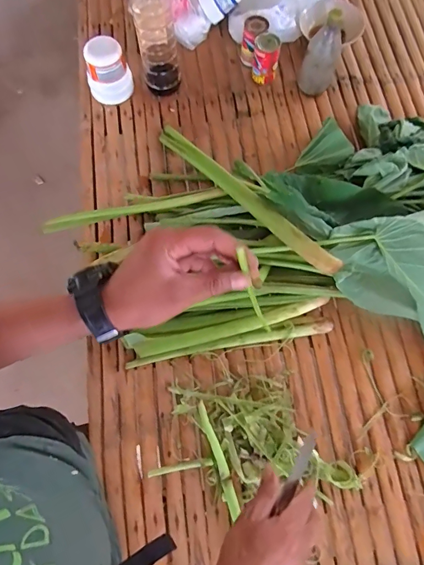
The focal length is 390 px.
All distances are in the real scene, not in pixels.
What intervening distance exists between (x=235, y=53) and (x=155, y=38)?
0.23 metres

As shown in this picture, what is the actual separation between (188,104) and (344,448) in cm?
73.8

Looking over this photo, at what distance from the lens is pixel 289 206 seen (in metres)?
0.68

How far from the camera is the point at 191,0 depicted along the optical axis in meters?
0.88

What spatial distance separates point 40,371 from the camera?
1615 mm

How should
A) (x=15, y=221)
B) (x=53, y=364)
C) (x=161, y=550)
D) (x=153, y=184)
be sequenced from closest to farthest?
(x=161, y=550) → (x=153, y=184) → (x=53, y=364) → (x=15, y=221)

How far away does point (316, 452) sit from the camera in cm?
61.6

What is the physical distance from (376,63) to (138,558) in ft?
3.35

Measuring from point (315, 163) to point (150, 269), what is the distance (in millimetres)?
540

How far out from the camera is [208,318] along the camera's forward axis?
2.190 ft

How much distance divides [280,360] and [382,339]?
18.5cm

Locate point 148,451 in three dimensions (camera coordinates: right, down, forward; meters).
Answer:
(-0.102, 0.270, 0.628)

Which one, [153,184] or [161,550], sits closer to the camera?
[161,550]

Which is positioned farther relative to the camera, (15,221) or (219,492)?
(15,221)

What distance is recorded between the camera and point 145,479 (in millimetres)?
617

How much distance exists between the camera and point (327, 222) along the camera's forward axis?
67.1cm

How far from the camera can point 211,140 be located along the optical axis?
814mm

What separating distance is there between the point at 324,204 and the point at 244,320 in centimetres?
26.4

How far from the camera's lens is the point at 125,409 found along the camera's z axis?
655 mm

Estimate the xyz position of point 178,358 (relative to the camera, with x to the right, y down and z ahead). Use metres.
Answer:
(-0.057, 0.131, 0.671)

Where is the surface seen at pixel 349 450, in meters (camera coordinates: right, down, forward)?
(0.217, 0.265, 0.620)

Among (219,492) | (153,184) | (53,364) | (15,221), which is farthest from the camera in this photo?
(15,221)

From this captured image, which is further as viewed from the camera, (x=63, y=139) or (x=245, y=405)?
(x=63, y=139)
